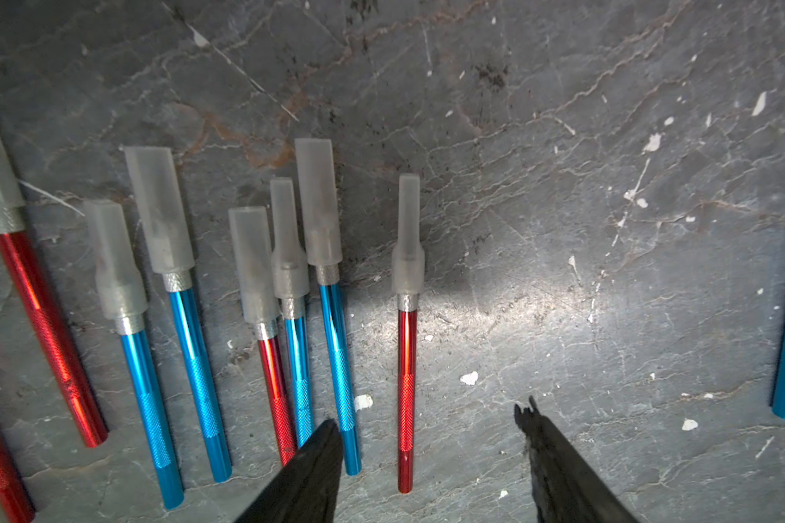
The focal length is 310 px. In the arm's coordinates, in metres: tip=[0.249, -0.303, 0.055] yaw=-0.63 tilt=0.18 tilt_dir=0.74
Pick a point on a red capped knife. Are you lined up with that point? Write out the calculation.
Red capped knife: at (406, 384)
Going straight down, the gripper lands at: (431, 358)
Offset right in the image ≈ -0.011 m
Offset up in the image ≈ -0.007 m
Image right, in the arm's axes = (cos(yaw), sin(yaw)) = (cos(-0.63), sin(-0.63)) = (0.808, -0.589)
Image up, in the arm's axes = (-sin(yaw), cos(yaw)) = (0.589, 0.808)
Move = offset right × image right + offset up × image up = -0.011 × (0.808, -0.589) + (-0.007) × (0.589, 0.808) = (-0.013, 0.001) m
New position = tip + move = (0.249, -0.303) + (-0.013, 0.001) = (0.236, -0.302) m
Length of the move = √((-0.013)² + 0.001²) = 0.013 m
Lined up (within 0.02 m)? 0.013 < 0.02, so yes
